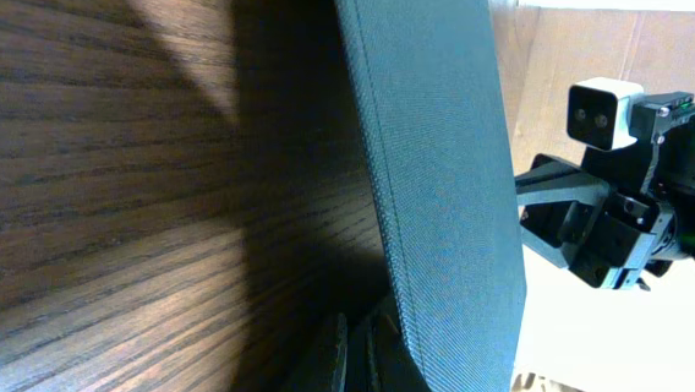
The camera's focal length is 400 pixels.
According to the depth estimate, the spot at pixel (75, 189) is 0.074 meters from the camera.
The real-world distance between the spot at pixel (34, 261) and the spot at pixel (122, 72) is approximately 0.038 meters.
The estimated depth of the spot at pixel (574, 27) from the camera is 0.763 meters.
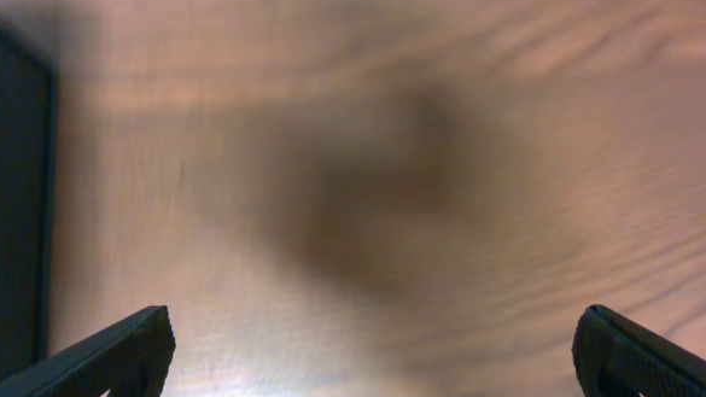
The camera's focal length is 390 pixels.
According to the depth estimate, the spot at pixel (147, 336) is 0.084 meters from the camera.
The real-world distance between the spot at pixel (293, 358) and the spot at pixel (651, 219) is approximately 0.223 meters.
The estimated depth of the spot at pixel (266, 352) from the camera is 0.201 meters.
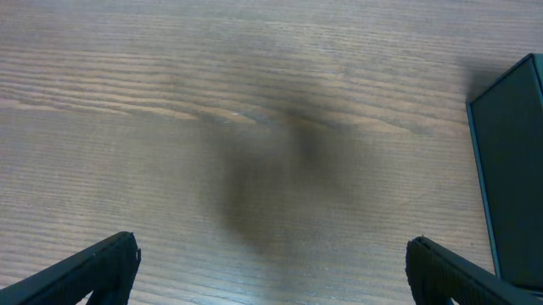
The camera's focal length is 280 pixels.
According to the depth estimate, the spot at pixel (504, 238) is 0.234 meters from the camera.
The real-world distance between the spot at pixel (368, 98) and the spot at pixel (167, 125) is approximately 0.219 meters.
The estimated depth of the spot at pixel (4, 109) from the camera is 0.302 meters.
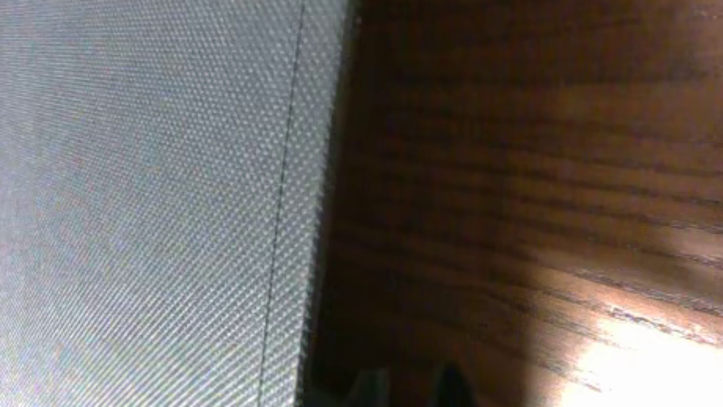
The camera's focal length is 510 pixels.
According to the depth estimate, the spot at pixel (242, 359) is 0.077 meters from the camera.
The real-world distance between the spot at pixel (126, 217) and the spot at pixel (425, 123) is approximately 0.071 meters.
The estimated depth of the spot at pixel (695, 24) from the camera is 0.087 meters.
